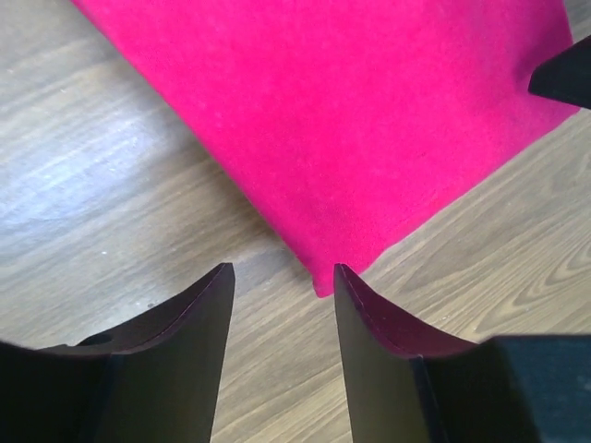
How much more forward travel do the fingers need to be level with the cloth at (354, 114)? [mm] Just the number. 63
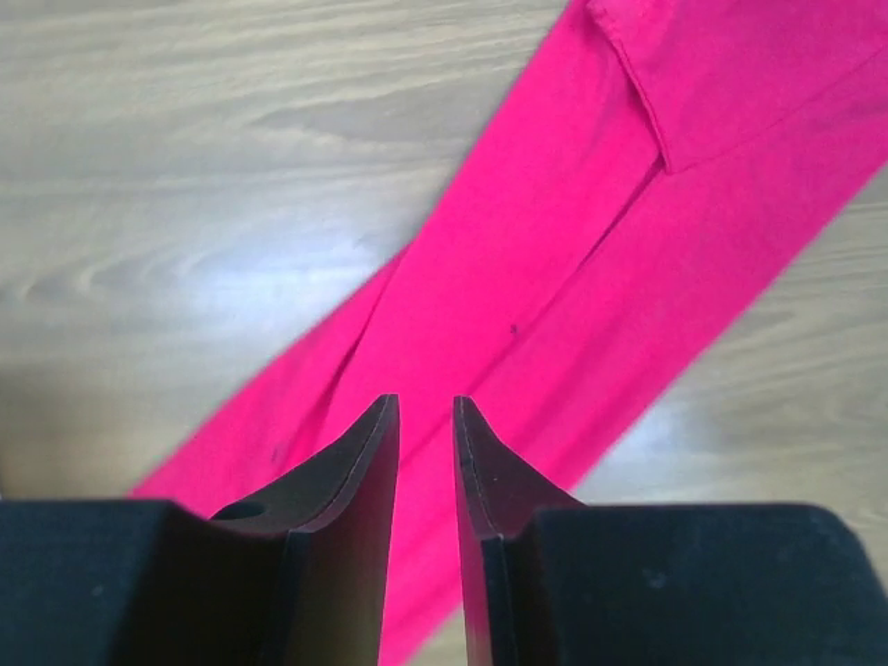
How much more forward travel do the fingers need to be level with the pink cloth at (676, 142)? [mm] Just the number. 201
